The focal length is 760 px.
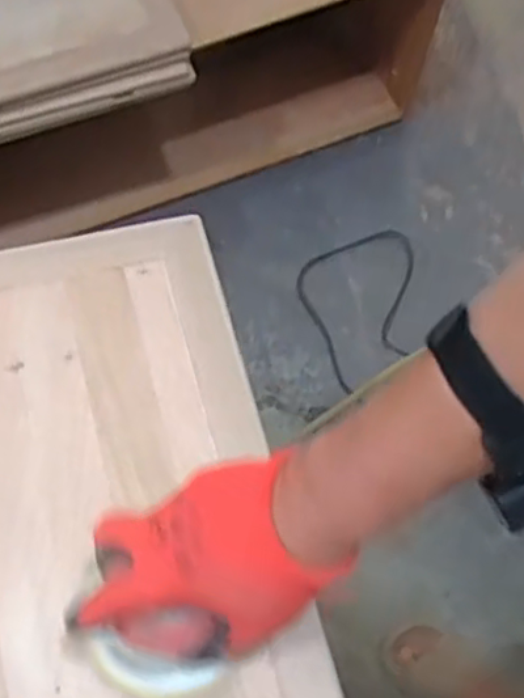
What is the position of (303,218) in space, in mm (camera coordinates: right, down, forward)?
(71, -239, 1568)

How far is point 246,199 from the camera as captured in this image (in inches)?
62.69

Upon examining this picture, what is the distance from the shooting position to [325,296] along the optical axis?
59.22 inches

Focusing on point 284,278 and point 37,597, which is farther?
point 284,278

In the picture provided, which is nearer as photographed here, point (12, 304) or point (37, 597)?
point (37, 597)

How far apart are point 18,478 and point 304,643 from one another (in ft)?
0.77

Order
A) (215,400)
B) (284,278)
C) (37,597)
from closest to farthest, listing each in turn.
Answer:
(37,597)
(215,400)
(284,278)

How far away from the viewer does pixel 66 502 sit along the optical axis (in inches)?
20.62

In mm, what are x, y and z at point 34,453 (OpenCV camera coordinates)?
(-166, 76, 535)

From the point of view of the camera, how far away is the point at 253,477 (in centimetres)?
41.8

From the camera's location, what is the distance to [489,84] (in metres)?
1.76

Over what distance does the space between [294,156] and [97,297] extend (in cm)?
109.0

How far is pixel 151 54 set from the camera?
3.929ft

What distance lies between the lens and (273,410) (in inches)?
54.43

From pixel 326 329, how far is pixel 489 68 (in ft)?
2.17

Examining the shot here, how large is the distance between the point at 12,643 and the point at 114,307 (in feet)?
0.89

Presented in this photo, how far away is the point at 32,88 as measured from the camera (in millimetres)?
1160

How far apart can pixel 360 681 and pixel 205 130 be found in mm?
1060

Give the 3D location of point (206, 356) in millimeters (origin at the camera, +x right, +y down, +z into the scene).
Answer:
(-44, 9, 590)

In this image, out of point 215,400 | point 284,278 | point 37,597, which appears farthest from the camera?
point 284,278

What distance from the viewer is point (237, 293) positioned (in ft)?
4.87

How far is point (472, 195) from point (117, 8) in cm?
66.4

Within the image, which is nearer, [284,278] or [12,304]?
[12,304]
